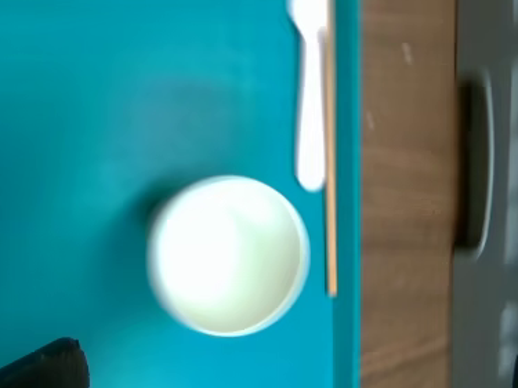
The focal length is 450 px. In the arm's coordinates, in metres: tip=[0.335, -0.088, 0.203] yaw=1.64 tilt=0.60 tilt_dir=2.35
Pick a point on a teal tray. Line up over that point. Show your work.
Teal tray: at (76, 79)
Going straight down, the gripper lands at: (144, 234)
Gap right in the image: about -0.037 m
Gap up in the image: about 0.091 m
Image right, in the arm's axes = (cos(yaw), sin(yaw)) = (cos(1.64), sin(1.64)) = (-0.069, 0.998)
Image up, in the arm's axes = (-sin(yaw), cos(yaw)) = (-0.998, -0.069)
Move = gap right * image right + gap up * image up = -0.037 * (-0.069, 0.998) + 0.091 * (-0.998, -0.069) = (-0.088, -0.043) m
New position = tip + move = (0.335, -0.088) + (-0.088, -0.043) = (0.247, -0.131) m
Distance to move = sqrt((-0.088)^2 + (-0.043)^2) = 0.098 m
Lined up before moving (within 0.02 m)? 0.098 >= 0.02, so no
